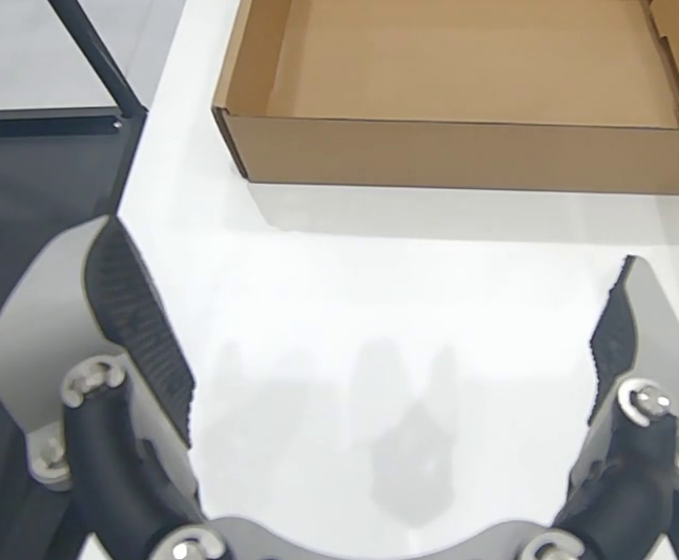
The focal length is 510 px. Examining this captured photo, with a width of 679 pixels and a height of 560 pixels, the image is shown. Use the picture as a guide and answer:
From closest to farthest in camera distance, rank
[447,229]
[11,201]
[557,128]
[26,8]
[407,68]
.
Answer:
[557,128], [447,229], [407,68], [11,201], [26,8]

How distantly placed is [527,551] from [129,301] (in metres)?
0.082

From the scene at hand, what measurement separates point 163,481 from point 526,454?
20.9 centimetres

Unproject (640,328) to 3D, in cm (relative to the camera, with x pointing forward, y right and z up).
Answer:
(9.8, 6.0, -1.0)

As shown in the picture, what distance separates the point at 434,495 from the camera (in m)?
0.245

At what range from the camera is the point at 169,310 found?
290 mm

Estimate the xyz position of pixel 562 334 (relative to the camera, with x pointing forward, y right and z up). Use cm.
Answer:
(26.9, 12.0, -2.9)

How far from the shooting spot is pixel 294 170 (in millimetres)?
301

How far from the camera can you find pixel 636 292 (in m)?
0.103

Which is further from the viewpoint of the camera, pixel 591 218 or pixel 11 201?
pixel 11 201

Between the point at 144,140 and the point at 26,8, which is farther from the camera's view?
the point at 26,8

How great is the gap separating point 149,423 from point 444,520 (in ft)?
0.624

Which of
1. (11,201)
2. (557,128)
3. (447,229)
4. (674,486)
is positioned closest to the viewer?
(674,486)

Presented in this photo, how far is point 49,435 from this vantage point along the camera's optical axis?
91mm

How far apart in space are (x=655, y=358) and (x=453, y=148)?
7.77 inches

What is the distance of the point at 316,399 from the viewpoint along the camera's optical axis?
10.43 inches

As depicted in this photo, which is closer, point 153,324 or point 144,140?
point 153,324

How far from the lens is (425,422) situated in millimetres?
257

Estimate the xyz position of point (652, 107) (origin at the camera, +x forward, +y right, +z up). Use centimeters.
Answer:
(32.9, 21.6, 11.8)

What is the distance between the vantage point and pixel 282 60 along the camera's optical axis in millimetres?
361

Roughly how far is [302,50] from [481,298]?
228mm

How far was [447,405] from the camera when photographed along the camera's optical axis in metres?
0.260

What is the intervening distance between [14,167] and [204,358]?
489mm
